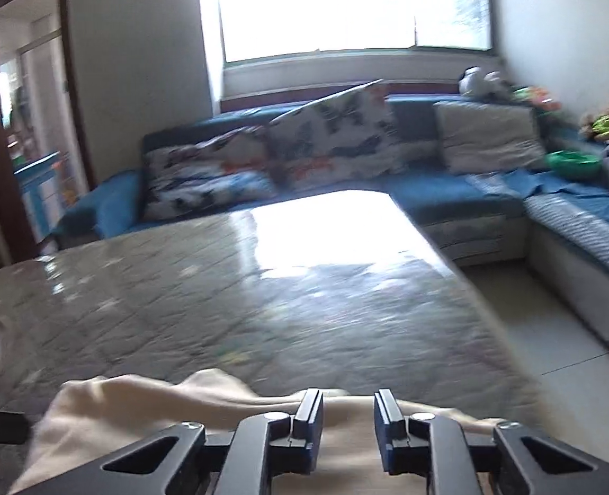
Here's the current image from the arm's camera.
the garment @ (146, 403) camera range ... 7.7 inches
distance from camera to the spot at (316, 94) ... 93.6 inches
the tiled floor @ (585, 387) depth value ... 36.8 inches
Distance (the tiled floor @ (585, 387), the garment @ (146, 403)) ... 49.6 inches
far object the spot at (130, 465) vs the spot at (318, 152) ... The spot at (318, 152)
